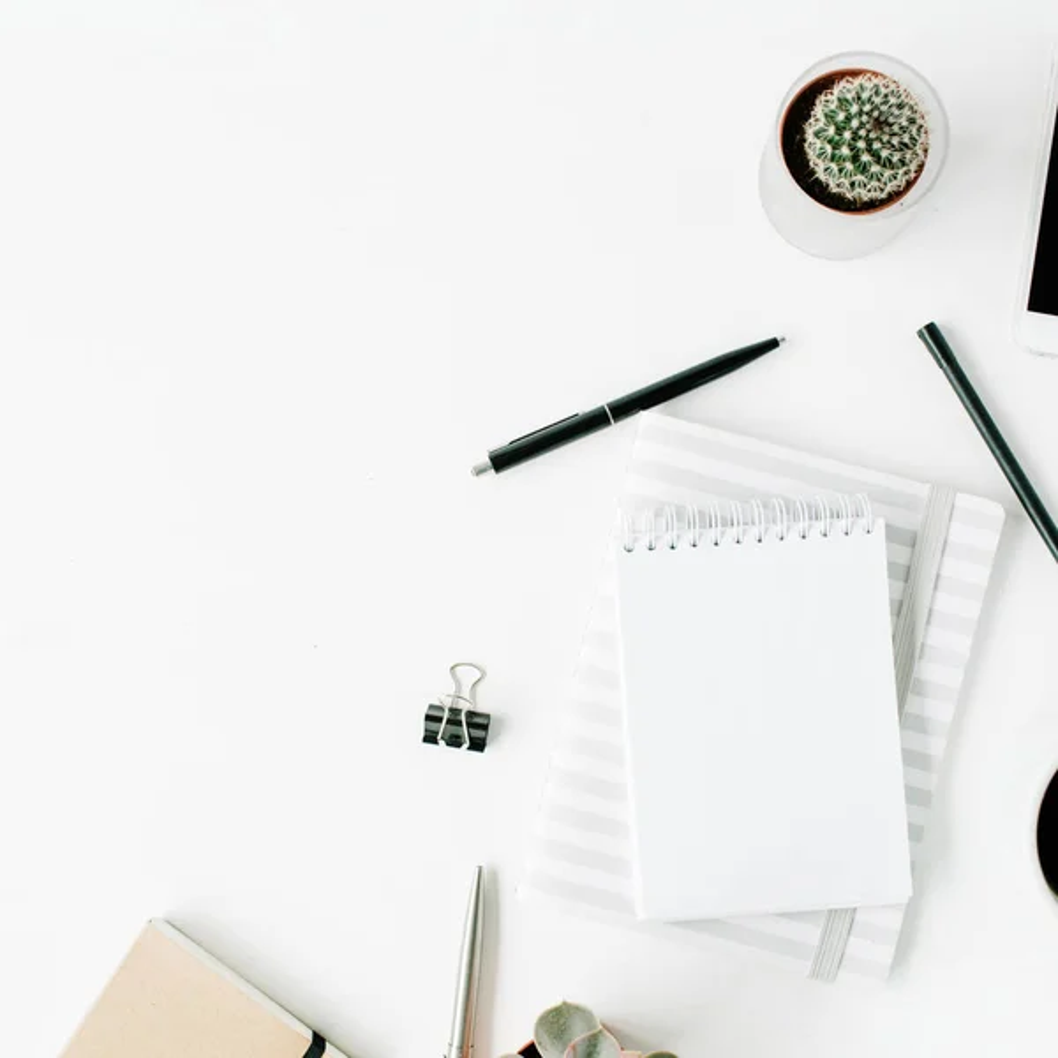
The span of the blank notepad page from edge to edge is 10.4 centimetres.
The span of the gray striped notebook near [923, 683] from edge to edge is 15.3 centimetres.
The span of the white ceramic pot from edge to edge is 6.4 centimetres.
